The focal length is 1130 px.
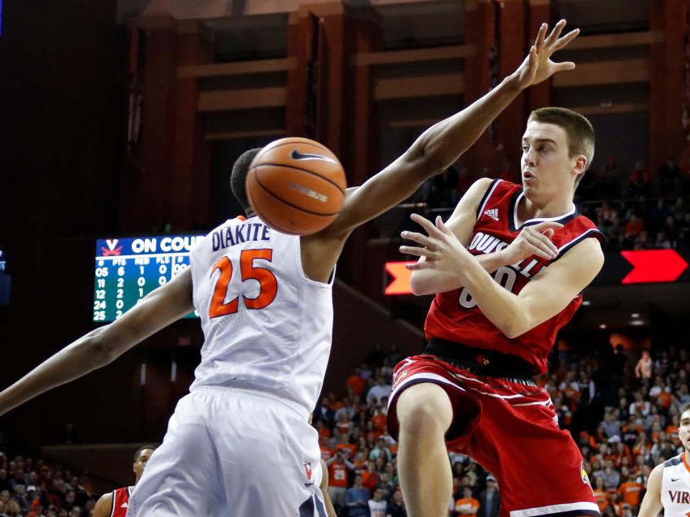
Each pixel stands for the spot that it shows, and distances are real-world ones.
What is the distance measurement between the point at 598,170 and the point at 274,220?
2514 cm

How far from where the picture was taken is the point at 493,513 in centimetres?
1601

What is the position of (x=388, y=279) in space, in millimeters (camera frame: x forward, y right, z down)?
(22864, 886, 435)

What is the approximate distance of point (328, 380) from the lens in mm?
26904

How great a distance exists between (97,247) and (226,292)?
70.4ft

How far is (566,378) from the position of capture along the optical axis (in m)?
21.3

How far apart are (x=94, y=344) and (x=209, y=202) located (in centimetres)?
2555

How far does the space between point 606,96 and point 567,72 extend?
2032mm

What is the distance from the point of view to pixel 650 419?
1821cm

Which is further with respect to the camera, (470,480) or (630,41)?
(630,41)

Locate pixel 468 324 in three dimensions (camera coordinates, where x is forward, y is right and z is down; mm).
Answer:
(5519, 606, 323)

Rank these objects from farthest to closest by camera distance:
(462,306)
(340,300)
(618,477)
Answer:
(340,300), (618,477), (462,306)

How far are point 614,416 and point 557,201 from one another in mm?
13891

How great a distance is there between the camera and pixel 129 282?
2452 centimetres

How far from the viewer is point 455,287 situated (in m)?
5.33

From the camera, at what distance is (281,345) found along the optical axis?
4284 millimetres

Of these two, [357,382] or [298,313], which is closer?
[298,313]

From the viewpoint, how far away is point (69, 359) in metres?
4.63

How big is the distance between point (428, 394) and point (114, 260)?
20.5 meters

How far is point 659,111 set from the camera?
26.7 metres

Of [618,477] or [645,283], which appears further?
[645,283]

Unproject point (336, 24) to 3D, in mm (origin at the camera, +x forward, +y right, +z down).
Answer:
(28452, -225, -5911)

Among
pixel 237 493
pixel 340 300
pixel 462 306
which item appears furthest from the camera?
pixel 340 300
